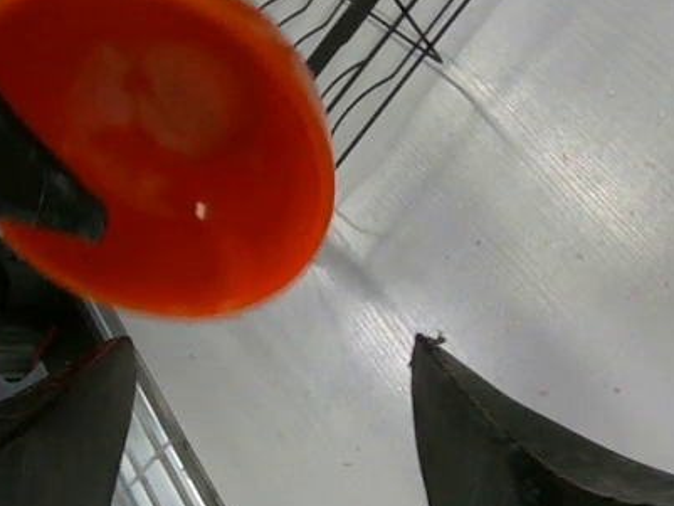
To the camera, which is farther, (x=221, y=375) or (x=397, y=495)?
(x=221, y=375)

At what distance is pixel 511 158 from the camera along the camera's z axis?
44.5 cm

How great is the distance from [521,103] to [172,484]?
0.398m

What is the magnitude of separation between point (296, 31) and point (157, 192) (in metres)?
0.358

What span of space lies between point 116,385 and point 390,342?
1.139 ft

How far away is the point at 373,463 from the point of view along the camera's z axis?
0.459m

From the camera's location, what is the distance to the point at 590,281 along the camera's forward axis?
41.2cm

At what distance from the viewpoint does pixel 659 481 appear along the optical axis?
0.247 feet

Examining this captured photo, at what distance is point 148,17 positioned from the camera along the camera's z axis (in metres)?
0.176

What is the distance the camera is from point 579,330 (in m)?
0.411

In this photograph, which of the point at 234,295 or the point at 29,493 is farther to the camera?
the point at 234,295

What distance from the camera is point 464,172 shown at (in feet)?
1.504

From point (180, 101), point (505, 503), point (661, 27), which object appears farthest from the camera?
point (661, 27)

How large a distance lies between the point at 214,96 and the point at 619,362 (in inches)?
12.05

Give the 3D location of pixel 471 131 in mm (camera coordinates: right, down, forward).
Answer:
(91, -82, 460)

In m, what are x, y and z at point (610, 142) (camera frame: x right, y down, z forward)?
(0.168, -0.068, 0.417)

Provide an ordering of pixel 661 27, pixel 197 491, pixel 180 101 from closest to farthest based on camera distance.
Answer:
pixel 180 101 < pixel 661 27 < pixel 197 491

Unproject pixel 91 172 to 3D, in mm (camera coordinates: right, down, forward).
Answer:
(-77, -25, 205)

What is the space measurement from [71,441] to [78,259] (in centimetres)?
11.5

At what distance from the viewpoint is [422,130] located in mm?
477

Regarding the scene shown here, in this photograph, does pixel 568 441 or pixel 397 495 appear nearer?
pixel 568 441

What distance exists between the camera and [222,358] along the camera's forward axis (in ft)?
1.739

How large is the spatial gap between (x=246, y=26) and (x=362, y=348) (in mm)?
341
